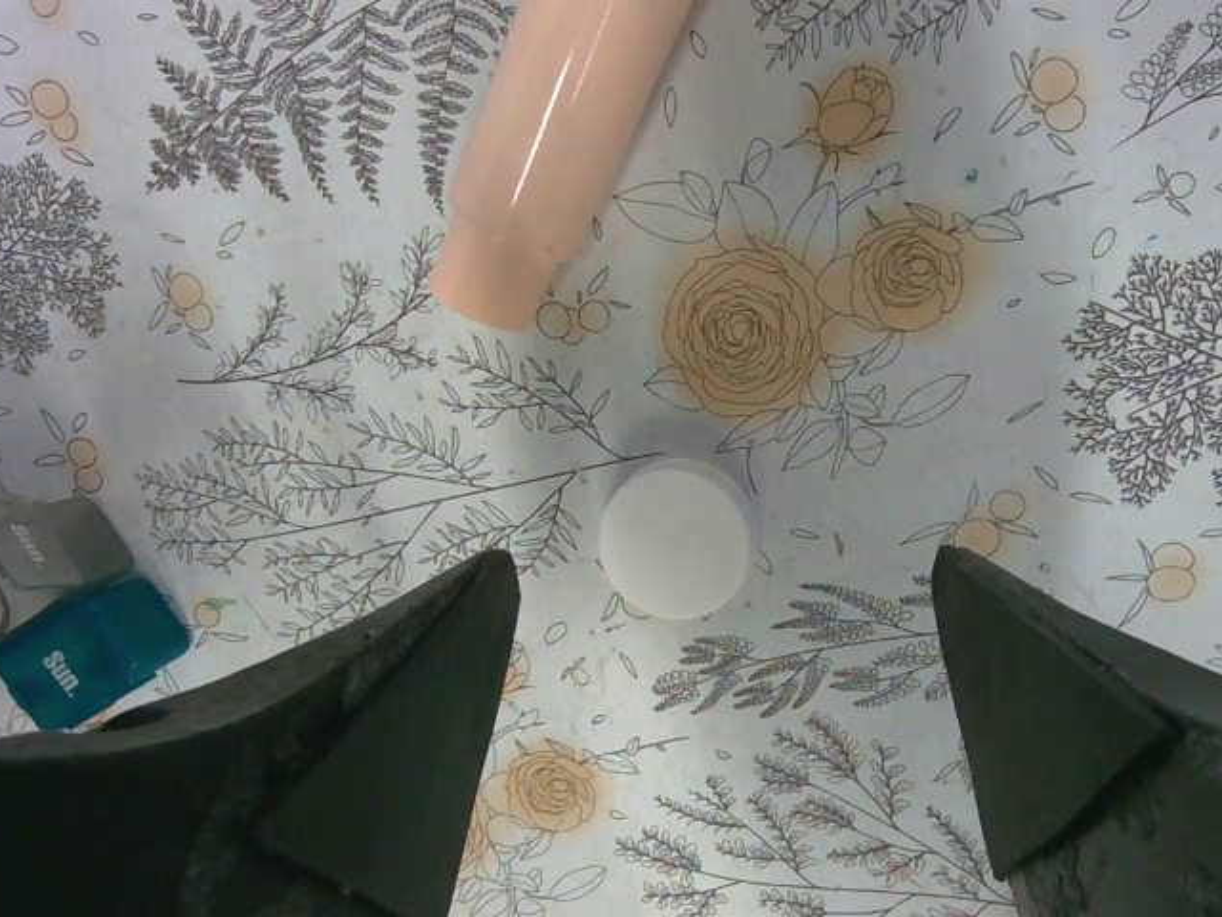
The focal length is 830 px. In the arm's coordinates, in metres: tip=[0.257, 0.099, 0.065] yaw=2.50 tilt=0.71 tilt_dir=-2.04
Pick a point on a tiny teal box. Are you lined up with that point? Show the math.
Tiny teal box: pixel (92, 648)
Going straight down, the gripper lands at: (763, 496)
Offset right in the image ≈ -0.182 m
Offset up in the image ≈ -0.042 m
Image right, in the arm's axes = (cos(yaw), sin(yaw)) = (cos(2.50), sin(2.50)) = (-0.801, 0.598)
Image up, in the arm's axes = (-sin(yaw), cos(yaw)) = (-0.598, -0.801)
Move = offset right × image right + offset up × image up = -0.182 × (-0.801, 0.598) + (-0.042) × (-0.598, -0.801) = (0.171, -0.075) m
Target = tip + move = (0.257, 0.099) + (0.171, -0.075) = (0.428, 0.024) m
Distance to move = √(0.171² + (-0.075)²) = 0.187 m
Lined up (within 0.02 m)? 0.187 ≥ 0.02, so no
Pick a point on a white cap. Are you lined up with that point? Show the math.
White cap: pixel (676, 516)
Going straight down, the gripper lands at: (763, 496)
Offset right in the image ≈ -0.020 m
Offset up in the image ≈ -0.003 m
Image right, in the arm's axes = (cos(yaw), sin(yaw)) = (cos(2.50), sin(2.50)) = (-0.801, 0.598)
Image up, in the arm's axes = (-sin(yaw), cos(yaw)) = (-0.598, -0.801)
Move = offset right × image right + offset up × image up = -0.020 × (-0.801, 0.598) + (-0.003) × (-0.598, -0.801) = (0.018, -0.010) m
Target = tip + move = (0.257, 0.099) + (0.018, -0.010) = (0.275, 0.089) m
Distance to move = √(0.018² + (-0.010)²) = 0.021 m
Lined up (within 0.02 m)? 0.021 ≥ 0.02, so no
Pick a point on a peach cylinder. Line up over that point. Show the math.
Peach cylinder: pixel (587, 46)
Going straight down, the gripper lands at: (763, 496)
Offset right in the image ≈ -0.032 m
Offset up in the image ≈ 0.100 m
Image right, in the arm's axes = (cos(yaw), sin(yaw)) = (cos(2.50), sin(2.50)) = (-0.801, 0.598)
Image up, in the arm's axes = (-sin(yaw), cos(yaw)) = (-0.598, -0.801)
Move = offset right × image right + offset up × image up = -0.032 × (-0.801, 0.598) + 0.100 × (-0.598, -0.801) = (-0.034, -0.099) m
Target = tip + move = (0.257, 0.099) + (-0.034, -0.099) = (0.223, 0.000) m
Distance to move = √((-0.034)² + (-0.099)²) = 0.105 m
Lined up already (within 0.02 m)? 0.105 ≥ 0.02, so no
